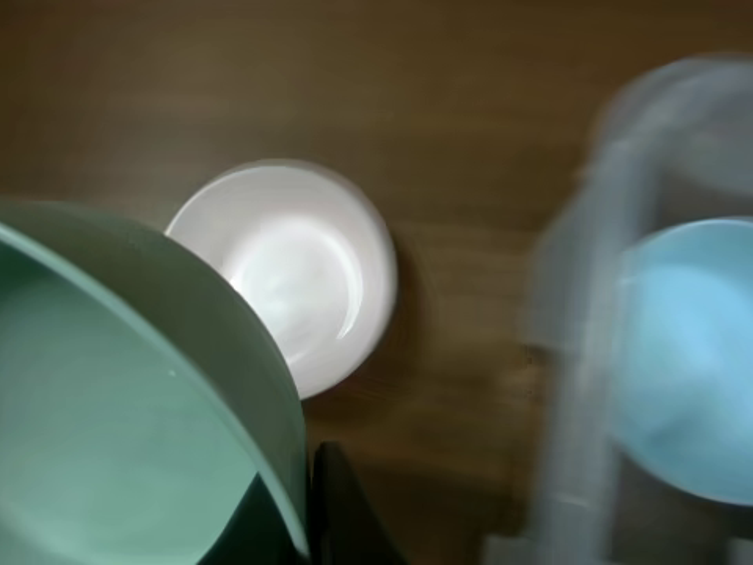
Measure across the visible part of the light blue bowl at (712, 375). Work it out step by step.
Physical size ≈ 13.6 cm
Edge pixels: (712, 220), (712, 498)
Size in pixels = 498 - 220 = 278 px
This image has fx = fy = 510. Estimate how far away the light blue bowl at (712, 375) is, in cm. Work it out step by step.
Distance = focal length * physical size / size in pixels = 510 * 13.6 / 278 = 24.9 cm
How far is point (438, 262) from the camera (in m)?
0.290
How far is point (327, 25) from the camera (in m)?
0.320
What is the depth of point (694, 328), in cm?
26.5
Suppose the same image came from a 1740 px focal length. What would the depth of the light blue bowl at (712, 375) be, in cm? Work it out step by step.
Distance = focal length * physical size / size in pixels = 1740 * 13.6 / 278 = 85.1 cm
